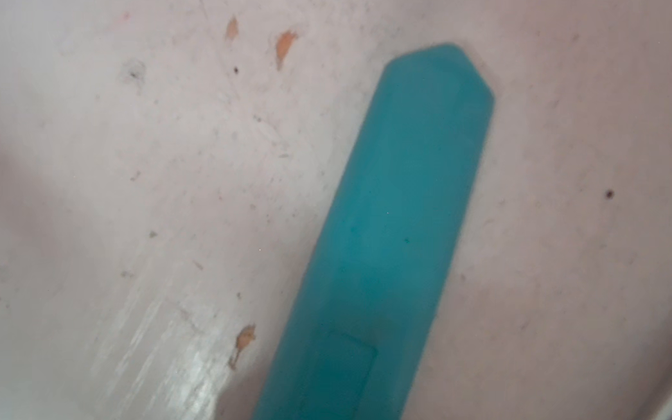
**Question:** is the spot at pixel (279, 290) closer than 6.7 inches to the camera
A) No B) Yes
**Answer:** B

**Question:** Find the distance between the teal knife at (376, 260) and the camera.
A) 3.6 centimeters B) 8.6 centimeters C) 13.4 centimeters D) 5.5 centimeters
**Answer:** B

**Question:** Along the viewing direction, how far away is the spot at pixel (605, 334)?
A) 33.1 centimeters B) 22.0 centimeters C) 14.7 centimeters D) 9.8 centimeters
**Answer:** D

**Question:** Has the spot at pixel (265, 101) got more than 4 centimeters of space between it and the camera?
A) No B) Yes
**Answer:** B

